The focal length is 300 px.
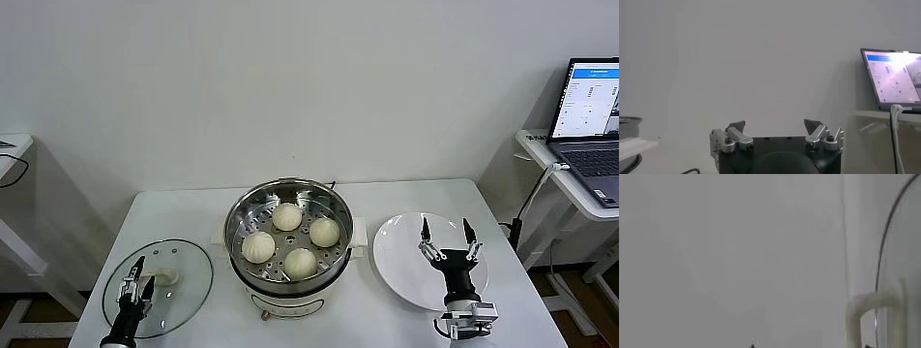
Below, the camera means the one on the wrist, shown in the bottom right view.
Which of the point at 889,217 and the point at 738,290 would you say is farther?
the point at 738,290

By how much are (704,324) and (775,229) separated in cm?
22.0

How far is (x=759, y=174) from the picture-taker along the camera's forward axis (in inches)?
22.06

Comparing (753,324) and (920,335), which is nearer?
(920,335)

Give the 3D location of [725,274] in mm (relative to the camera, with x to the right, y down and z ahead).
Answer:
(-82, 26, 555)

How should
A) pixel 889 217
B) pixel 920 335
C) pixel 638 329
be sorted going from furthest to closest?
pixel 638 329
pixel 889 217
pixel 920 335

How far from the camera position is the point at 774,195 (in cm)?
55.9

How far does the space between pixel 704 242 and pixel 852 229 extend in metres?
0.27

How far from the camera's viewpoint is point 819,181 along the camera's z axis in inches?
21.96

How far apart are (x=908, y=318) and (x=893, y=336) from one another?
0.121 ft

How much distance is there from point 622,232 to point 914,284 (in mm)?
500

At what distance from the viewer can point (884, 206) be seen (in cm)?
33.8

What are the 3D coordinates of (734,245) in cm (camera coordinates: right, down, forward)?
(-6.5, -2.8, 55.5)

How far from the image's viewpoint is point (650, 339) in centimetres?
54.6

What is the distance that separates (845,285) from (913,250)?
281 millimetres

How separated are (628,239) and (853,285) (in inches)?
16.20

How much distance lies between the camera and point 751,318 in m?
0.56

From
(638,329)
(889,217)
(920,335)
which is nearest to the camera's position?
(920,335)

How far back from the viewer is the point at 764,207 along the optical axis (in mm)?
559

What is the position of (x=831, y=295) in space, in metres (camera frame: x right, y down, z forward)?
(0.115, 0.065, 0.545)

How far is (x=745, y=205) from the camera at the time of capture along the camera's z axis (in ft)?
1.83

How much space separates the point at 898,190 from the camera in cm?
29.8
